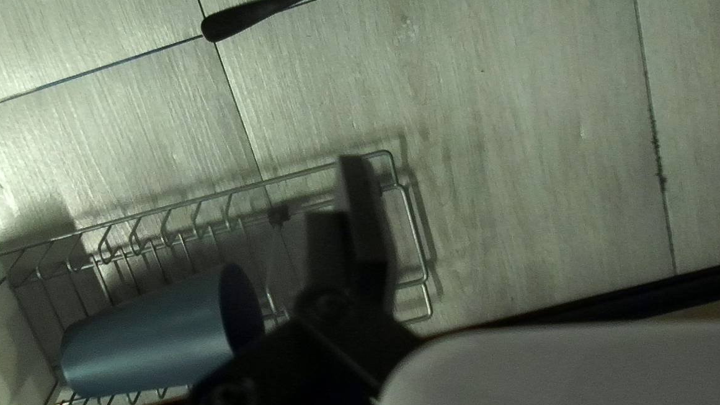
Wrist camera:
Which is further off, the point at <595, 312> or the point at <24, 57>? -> point at <595, 312>
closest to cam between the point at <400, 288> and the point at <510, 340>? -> point at <510, 340>
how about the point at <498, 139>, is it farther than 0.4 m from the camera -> yep
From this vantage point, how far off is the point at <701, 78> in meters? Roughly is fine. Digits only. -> 0.53
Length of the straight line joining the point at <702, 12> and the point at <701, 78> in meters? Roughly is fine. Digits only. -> 0.05
